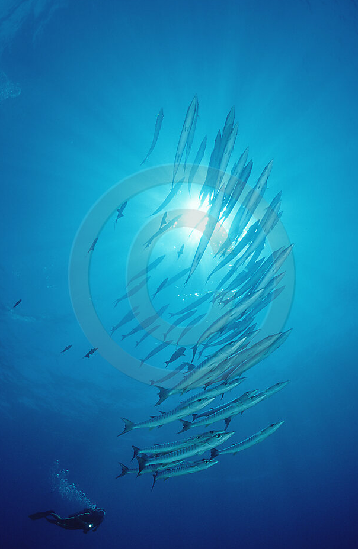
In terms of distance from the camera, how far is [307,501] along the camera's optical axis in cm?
3146

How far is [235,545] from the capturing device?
38.9 metres

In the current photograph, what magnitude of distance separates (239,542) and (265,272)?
48694 mm

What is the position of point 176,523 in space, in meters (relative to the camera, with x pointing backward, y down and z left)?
(-37.74, 33.08, 0.22)

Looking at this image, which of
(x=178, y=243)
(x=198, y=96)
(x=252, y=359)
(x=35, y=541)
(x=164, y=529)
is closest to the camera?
(x=252, y=359)

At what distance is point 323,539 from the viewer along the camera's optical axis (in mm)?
34339

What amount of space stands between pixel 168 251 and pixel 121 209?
5.86 metres

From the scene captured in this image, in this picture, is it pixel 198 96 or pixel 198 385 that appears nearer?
pixel 198 385

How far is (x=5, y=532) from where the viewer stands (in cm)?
3020

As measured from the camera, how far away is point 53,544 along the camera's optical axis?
3594 centimetres

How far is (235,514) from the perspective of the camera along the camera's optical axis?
34.9 meters

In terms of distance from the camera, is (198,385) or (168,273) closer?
(198,385)

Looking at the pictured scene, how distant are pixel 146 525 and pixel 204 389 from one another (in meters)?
46.2

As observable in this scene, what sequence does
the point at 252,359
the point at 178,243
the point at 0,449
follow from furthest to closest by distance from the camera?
the point at 0,449
the point at 178,243
the point at 252,359

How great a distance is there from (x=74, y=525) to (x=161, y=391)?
309 inches

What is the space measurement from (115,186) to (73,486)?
121ft

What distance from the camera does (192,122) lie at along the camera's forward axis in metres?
6.17

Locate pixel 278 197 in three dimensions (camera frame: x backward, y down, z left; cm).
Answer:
(-821, -237, -301)

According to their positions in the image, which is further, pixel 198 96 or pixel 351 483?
pixel 351 483

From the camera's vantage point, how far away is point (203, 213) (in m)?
10.7

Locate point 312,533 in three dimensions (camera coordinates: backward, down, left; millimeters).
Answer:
(-33956, 31098, -16118)

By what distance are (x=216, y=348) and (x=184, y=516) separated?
33.1m

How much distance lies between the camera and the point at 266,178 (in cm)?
695
